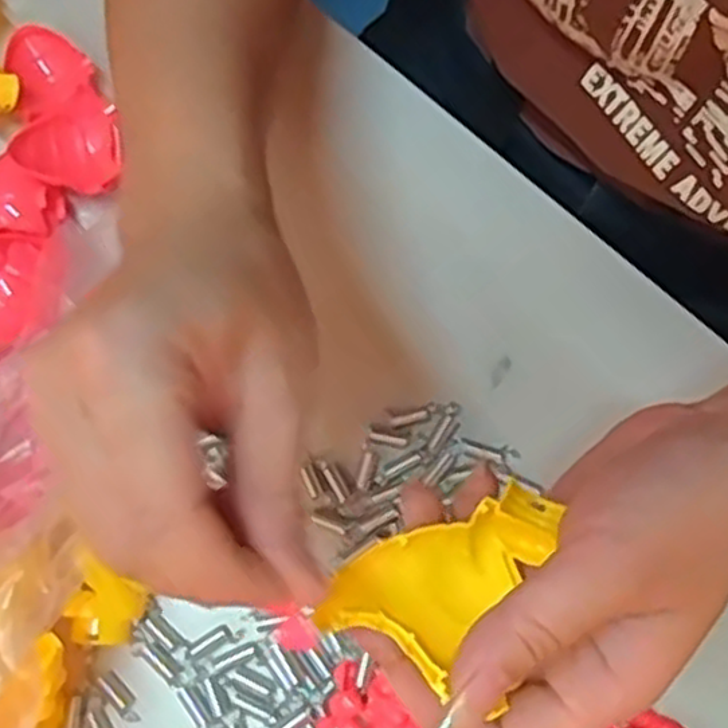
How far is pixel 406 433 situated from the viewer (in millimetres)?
378

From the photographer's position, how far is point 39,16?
435 mm

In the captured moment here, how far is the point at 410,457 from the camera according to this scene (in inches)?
14.78

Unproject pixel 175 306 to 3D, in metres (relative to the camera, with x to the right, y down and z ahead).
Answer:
(-0.044, -0.013, 0.212)

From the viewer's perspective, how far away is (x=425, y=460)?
37.4 centimetres

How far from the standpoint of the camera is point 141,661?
358 mm

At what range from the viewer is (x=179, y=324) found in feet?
0.693

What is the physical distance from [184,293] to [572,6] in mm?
190

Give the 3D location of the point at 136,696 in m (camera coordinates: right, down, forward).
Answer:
(-0.090, 0.133, 0.357)

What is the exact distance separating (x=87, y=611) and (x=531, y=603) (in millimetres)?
190

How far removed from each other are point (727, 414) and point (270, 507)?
0.135 meters

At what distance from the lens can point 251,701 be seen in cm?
35.2

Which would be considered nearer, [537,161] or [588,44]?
[588,44]

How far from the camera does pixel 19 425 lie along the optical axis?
13.78 inches

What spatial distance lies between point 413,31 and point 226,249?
12.87 inches

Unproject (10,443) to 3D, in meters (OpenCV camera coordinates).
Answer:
(-0.135, 0.031, 0.348)

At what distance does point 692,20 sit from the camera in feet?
0.962

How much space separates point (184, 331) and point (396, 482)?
17.7 centimetres

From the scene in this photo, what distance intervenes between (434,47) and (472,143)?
0.101 m
